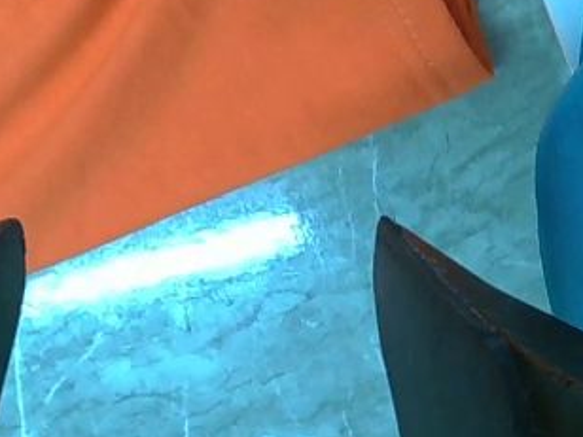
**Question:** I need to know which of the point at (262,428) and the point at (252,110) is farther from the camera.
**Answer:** point at (262,428)

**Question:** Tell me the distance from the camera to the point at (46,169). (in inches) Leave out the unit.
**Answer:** 11.2

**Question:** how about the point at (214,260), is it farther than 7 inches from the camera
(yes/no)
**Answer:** yes

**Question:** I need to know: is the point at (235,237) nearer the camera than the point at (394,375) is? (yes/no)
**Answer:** no

